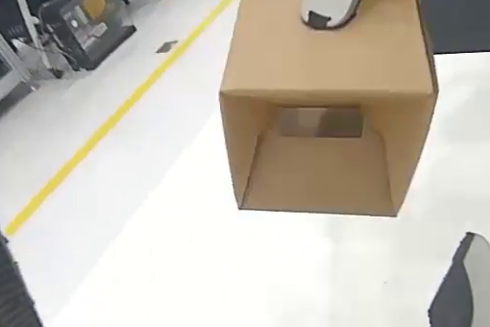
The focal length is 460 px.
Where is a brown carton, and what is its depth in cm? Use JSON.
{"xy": [318, 148], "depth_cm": 22.7}
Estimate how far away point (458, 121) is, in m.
0.487
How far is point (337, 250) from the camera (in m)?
0.442
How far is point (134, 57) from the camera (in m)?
2.787
